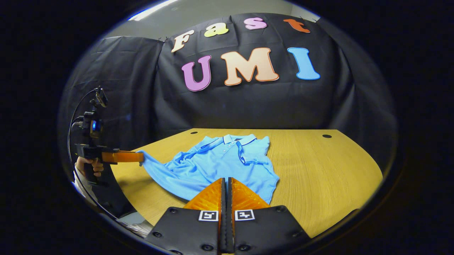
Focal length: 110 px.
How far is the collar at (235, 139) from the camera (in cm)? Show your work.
True size ~ 15.4 cm
Edges: (223, 140), (254, 139)
Apparent size = sqrt((254 - 223)**2 + (140 - 139)**2) = 31 px
Distance from the camera = focal length * true size / apparent size = 110 * 15.4 / 31 = 54.6 cm
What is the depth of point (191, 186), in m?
0.223
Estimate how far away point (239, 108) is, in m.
0.756
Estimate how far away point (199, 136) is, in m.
0.689
